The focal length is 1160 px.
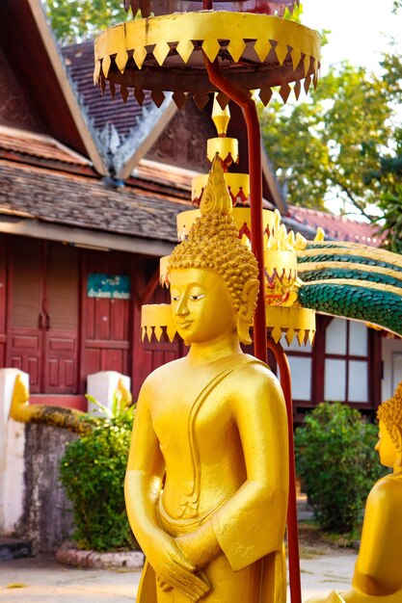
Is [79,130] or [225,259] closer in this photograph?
[225,259]

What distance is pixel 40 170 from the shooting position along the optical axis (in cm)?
1397

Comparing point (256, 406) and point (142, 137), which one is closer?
point (256, 406)

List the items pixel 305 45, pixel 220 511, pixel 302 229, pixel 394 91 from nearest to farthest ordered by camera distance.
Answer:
pixel 220 511 → pixel 305 45 → pixel 302 229 → pixel 394 91

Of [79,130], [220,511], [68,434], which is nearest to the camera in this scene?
[220,511]

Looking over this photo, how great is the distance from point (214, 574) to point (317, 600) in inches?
47.5

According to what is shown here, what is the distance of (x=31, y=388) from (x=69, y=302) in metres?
1.24

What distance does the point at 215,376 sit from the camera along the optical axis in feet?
12.6

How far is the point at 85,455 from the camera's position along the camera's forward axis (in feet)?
35.3

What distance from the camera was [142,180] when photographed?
15359 mm

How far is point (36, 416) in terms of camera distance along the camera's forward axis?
39.3 feet

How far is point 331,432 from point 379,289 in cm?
872

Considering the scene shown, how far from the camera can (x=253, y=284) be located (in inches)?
156

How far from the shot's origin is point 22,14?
45.2ft

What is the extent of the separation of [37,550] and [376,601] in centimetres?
740

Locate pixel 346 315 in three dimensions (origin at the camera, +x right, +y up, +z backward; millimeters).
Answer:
(647, -62, -5180)

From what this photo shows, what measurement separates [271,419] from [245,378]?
0.53 ft

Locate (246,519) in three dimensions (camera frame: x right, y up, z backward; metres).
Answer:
(0.14, -0.68, -3.62)

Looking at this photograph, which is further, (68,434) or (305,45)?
(68,434)

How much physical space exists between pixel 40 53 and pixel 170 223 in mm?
2542

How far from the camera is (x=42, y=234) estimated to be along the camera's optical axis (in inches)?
482

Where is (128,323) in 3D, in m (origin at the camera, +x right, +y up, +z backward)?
(-0.91, -0.27, -14.61)

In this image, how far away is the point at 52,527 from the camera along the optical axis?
462 inches
